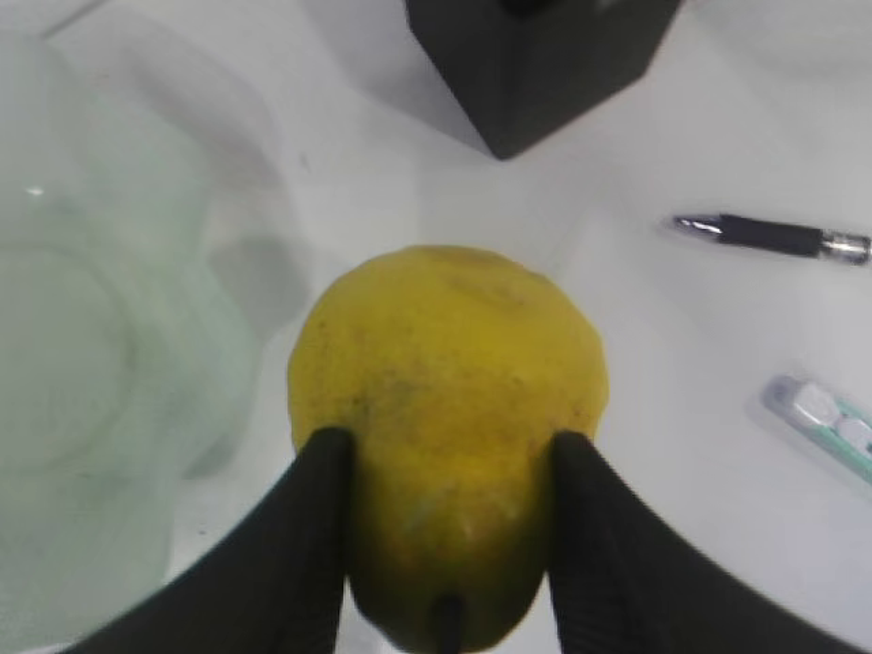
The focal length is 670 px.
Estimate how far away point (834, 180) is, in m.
0.266
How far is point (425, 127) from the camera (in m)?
0.274
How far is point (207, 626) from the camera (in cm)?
6.6
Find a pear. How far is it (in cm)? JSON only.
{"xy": [448, 416], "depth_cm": 10.5}
